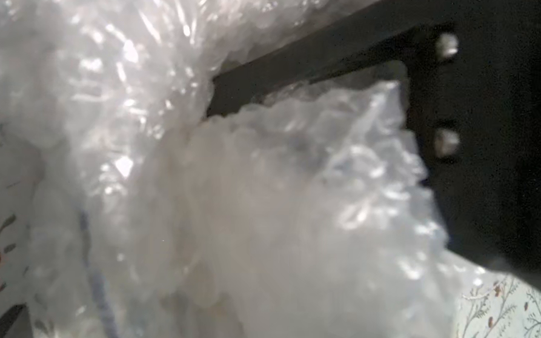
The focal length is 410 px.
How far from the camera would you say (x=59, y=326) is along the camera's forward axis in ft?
0.386

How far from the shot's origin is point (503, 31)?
0.090 metres

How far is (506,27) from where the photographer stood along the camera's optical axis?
90 mm

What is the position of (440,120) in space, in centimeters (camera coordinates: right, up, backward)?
(3.7, 1.1, -10.0)

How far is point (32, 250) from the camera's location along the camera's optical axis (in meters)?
0.111

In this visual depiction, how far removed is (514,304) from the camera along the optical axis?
0.382 meters

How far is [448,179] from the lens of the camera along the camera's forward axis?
0.327 feet

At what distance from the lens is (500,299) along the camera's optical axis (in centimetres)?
36.0

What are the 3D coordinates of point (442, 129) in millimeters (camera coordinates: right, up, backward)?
(37, 9, -101)

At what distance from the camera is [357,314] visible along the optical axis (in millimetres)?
74

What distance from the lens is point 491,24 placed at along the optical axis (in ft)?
0.298

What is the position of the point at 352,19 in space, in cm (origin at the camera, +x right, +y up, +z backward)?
(2.1, 3.6, -10.6)
